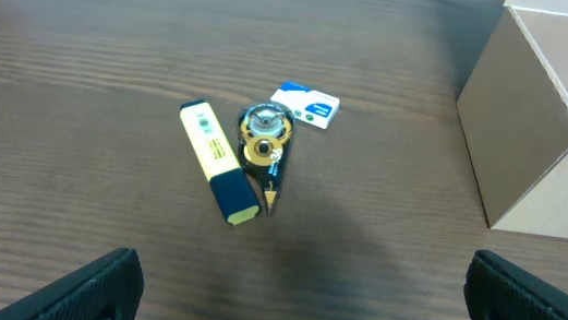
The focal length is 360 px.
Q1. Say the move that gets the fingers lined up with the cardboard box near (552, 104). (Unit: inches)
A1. 5.7 inches right, 0.1 inches up

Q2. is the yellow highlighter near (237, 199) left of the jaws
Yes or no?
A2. yes

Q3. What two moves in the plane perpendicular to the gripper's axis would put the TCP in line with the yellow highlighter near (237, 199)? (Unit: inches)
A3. 1.7 inches left, 2.5 inches down

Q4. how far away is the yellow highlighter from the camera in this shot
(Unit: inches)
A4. 9.3 inches

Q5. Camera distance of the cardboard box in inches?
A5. 7.9 inches

